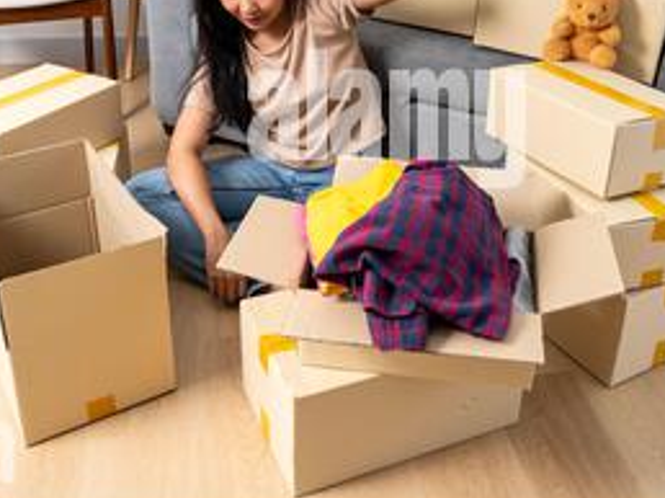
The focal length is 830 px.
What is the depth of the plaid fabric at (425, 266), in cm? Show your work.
Endpoints: (310, 259), (517, 261)
True span ≈ 29.8 cm
Span in the image = √((517 - 310)² + (261 - 259)²) = 207 px
Depth = focal length × true span / span in the image = 830 × 29.8 / 207 = 119.5 cm
